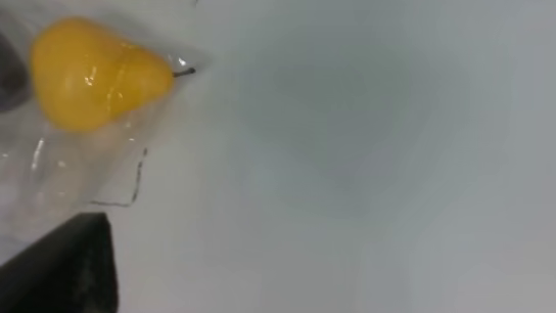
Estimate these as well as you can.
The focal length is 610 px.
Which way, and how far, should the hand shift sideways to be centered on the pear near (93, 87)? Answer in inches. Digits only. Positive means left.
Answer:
6.3
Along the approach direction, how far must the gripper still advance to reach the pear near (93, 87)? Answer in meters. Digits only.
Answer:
0.288
